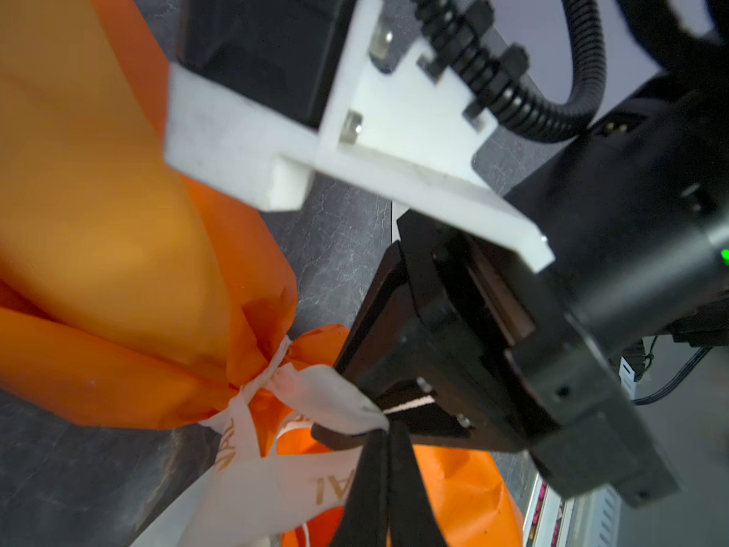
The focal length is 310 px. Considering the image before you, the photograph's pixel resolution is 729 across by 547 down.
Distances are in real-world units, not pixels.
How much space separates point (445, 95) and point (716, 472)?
0.692m

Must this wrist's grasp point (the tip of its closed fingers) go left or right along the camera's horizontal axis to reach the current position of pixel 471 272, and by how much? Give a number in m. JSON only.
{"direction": "right", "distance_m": 0.027}

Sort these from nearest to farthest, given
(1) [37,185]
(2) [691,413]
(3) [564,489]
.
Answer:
(3) [564,489]
(1) [37,185]
(2) [691,413]

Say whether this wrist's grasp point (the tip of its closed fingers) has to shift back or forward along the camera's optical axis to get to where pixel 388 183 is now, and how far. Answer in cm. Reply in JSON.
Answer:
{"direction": "back", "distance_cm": 3.7}

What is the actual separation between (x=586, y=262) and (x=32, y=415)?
245mm

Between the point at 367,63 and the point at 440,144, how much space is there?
22mm

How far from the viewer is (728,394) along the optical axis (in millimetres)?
501

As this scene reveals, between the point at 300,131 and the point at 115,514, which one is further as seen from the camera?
the point at 115,514

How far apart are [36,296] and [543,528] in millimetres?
392

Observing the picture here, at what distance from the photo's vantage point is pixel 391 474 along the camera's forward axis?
7.4cm

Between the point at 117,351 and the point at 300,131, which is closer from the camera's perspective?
the point at 300,131

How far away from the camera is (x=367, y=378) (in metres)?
0.100

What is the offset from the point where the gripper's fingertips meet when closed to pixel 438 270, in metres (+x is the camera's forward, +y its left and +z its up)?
(-0.003, -0.018, 0.051)

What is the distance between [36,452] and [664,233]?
26.1 centimetres

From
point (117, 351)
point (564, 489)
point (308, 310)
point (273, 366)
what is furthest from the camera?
point (308, 310)

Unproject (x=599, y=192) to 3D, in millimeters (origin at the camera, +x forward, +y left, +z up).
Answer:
(74, -59, 19)

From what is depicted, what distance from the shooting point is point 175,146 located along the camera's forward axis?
0.207 feet

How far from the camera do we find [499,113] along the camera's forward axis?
0.214 ft

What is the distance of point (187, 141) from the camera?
0.063 meters

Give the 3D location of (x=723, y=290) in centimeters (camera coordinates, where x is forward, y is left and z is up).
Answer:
(7.1, -8.8, -0.4)

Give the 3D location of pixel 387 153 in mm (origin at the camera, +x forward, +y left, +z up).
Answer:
(66, -5, 24)

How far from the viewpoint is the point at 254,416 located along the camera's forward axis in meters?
0.143

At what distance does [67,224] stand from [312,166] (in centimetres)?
11.4

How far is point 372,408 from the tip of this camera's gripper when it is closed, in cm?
1.5

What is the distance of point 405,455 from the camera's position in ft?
0.262

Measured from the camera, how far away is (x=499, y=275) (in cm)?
7.5

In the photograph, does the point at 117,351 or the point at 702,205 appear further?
the point at 117,351
